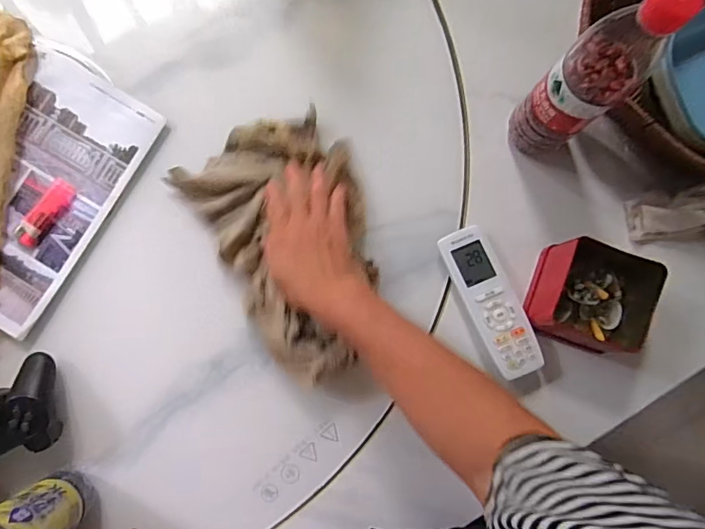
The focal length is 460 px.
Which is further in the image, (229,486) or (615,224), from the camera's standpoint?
(615,224)

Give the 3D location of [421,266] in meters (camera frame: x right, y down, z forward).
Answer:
(0.073, 0.004, 0.519)

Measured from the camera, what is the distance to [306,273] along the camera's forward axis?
1.425 ft

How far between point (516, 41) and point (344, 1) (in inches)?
8.16

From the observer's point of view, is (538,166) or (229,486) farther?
(538,166)

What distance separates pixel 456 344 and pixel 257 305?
0.704 ft

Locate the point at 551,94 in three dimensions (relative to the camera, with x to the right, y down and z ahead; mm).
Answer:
(178, -153, 458)

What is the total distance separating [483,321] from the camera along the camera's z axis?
486mm

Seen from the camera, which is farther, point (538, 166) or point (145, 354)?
point (538, 166)

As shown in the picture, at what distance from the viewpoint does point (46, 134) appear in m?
0.490

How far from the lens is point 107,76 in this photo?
1.674 ft

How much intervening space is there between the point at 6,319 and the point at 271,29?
1.409ft

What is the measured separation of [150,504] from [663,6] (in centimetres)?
60.9

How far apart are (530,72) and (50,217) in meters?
0.565

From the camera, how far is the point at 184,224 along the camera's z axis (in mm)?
494

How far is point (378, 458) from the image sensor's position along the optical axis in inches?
18.70

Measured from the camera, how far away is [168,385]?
47.2 cm

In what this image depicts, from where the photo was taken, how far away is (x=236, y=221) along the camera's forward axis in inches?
19.13

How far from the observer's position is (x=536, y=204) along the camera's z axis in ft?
1.777

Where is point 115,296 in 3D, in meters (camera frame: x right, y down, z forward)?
(-0.257, 0.035, 0.476)

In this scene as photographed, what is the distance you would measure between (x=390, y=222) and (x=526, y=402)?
0.237m
